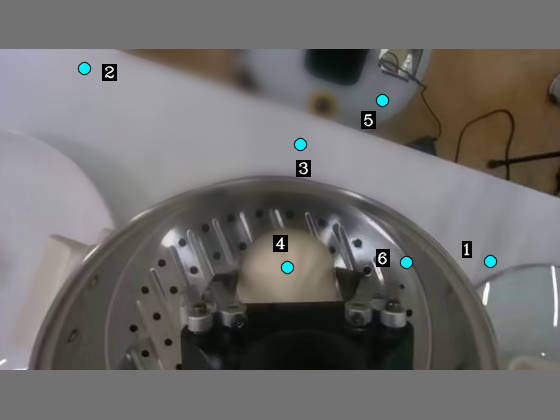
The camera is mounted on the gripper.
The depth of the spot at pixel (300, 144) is 39.3cm.
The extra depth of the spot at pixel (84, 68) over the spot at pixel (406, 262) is 12.7cm.
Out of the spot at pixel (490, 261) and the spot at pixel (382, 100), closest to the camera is the spot at pixel (490, 261).
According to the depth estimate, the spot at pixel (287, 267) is 23.1cm from the camera.
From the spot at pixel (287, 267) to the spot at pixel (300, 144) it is 20.9cm.
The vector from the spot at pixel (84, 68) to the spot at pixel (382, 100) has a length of 79.7cm.
